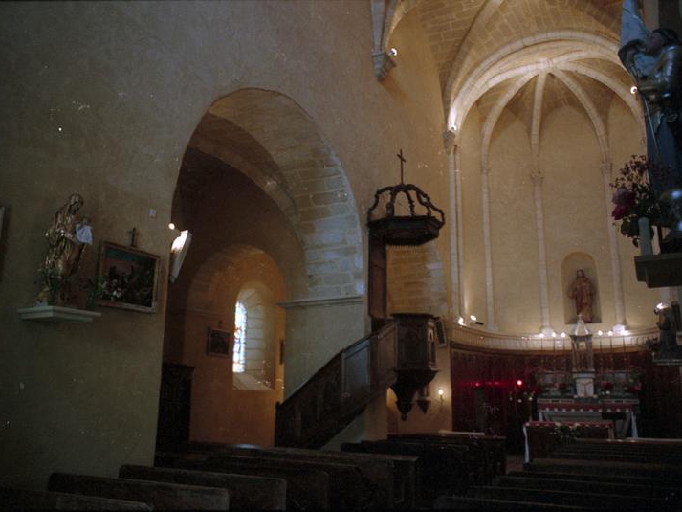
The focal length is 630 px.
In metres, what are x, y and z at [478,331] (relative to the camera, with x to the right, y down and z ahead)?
(3.66, 2.01, 16.65)

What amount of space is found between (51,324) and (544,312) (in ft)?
51.6

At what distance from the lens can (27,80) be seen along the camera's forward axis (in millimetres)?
4768

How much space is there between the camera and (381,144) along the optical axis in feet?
37.4

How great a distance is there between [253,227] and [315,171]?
2981 millimetres

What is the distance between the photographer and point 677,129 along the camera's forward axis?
442 centimetres

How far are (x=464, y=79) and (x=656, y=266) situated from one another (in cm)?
1305

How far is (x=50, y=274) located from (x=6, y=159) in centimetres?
90

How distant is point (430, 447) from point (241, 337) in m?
7.79

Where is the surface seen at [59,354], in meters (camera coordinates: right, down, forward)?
(-2.18, 0.76, 4.85)

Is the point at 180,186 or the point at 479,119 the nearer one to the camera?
the point at 180,186

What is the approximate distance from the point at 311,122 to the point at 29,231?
5.04 meters

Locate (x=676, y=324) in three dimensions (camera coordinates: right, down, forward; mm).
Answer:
(3914, 803, 7310)

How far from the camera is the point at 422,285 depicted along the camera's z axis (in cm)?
1389

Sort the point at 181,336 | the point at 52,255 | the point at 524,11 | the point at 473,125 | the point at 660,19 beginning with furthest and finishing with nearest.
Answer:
the point at 473,125
the point at 524,11
the point at 181,336
the point at 660,19
the point at 52,255

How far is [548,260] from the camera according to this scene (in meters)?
18.7

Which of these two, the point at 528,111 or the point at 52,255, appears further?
the point at 528,111

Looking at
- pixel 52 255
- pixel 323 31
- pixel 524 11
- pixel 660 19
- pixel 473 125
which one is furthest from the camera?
pixel 473 125

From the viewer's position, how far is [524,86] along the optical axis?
61.6 feet

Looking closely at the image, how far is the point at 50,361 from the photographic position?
4.78 m

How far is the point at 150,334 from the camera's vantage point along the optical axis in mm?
5727

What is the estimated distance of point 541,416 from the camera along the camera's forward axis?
44.8ft

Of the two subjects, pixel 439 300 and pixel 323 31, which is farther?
pixel 439 300
